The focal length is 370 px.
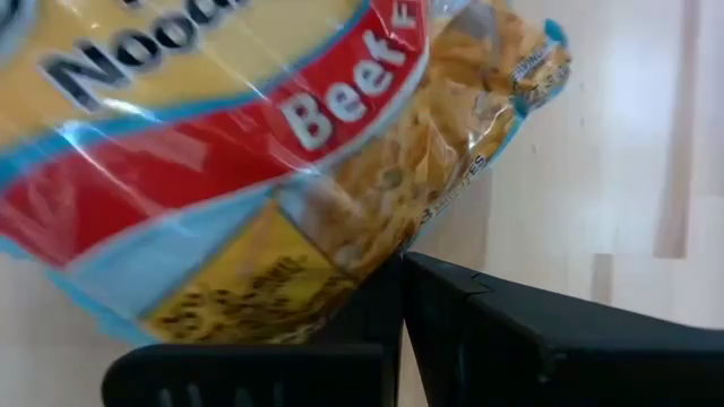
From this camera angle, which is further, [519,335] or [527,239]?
[527,239]

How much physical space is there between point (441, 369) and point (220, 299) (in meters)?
0.04

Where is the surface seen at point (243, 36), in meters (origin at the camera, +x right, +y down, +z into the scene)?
(-0.020, -0.028, 0.061)

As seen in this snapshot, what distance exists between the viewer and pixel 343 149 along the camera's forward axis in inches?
2.62

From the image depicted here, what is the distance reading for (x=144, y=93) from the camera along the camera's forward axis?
0.190ft

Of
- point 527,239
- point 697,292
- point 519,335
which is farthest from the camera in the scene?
point 697,292

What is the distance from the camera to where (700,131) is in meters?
0.15

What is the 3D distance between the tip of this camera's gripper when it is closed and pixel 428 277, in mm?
28

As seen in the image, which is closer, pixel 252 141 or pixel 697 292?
pixel 252 141

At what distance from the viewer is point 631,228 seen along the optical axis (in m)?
0.14

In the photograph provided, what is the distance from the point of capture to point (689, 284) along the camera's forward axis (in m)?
0.14

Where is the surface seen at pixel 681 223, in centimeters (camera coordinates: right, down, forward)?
(12.3, 0.6, 14.1)

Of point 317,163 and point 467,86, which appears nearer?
point 317,163

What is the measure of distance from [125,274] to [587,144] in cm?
14.3

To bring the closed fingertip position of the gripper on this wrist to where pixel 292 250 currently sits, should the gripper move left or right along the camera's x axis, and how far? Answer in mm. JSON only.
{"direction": "left", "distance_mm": 23}

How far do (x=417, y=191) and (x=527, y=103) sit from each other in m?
0.04

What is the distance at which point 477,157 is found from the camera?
0.09 metres

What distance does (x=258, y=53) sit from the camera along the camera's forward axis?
6.1 cm

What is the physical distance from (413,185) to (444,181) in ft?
0.04

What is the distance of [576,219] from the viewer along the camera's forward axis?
128 millimetres

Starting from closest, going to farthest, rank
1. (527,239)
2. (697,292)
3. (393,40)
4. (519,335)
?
(519,335)
(393,40)
(527,239)
(697,292)

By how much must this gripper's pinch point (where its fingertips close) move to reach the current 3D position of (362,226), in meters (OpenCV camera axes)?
(-0.011, -0.015, -0.037)

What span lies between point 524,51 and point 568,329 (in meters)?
0.07

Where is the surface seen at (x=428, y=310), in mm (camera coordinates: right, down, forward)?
(13, 22, 77)

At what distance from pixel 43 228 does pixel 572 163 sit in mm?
144

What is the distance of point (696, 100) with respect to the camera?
14.6 cm

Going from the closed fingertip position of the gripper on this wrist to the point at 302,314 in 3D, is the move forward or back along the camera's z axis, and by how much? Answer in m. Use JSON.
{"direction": "back", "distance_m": 0.034}
